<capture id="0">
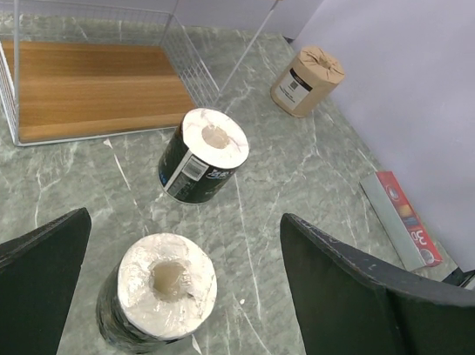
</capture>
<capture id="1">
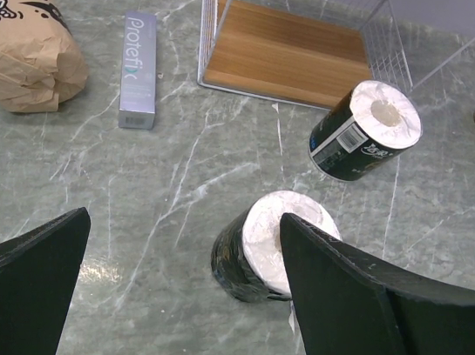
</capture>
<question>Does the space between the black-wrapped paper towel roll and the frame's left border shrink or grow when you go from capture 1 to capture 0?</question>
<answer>Shrink.</answer>
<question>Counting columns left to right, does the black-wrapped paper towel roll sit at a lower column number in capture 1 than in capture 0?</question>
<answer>No.</answer>
